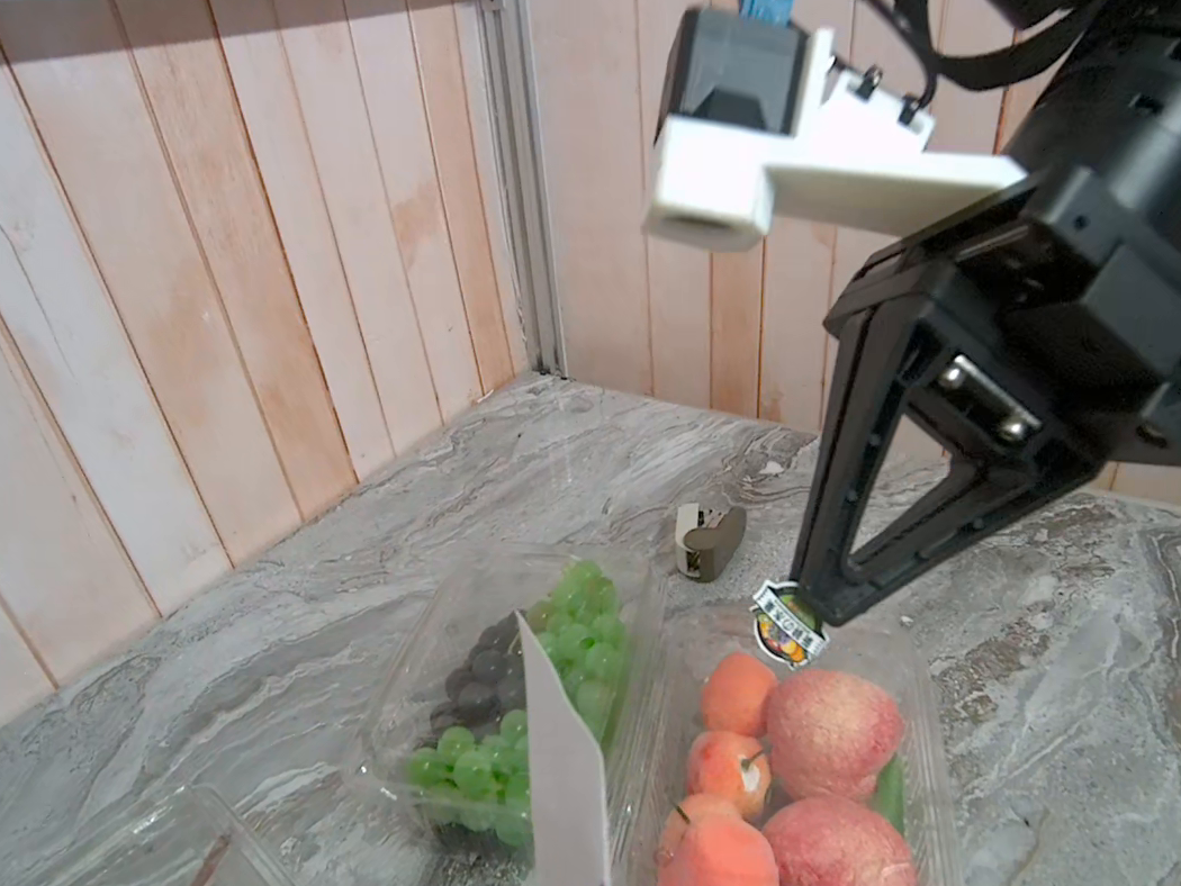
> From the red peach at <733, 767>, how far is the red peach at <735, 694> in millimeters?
49
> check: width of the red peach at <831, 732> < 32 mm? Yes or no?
no
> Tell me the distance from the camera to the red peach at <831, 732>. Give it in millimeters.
334
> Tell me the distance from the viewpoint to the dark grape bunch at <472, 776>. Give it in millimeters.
347
